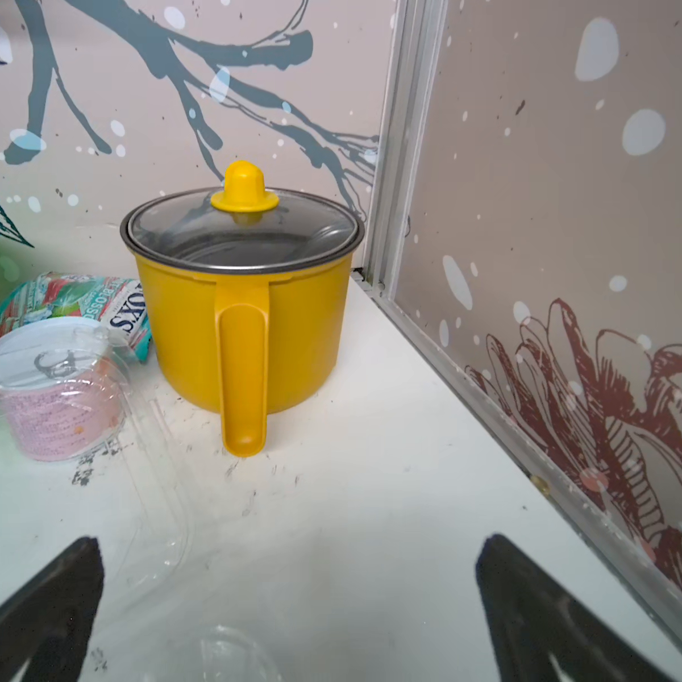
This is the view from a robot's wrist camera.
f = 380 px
Can you tell me how I should move the hand, sideways, vertically and forward or back, to get to the yellow pot at column 249, row 331? Reply in plain English.
Measured from the fingertips in the gripper frame, the yellow pot at column 249, row 331 lies 23 millimetres left, 0 millimetres up and 119 millimetres forward.
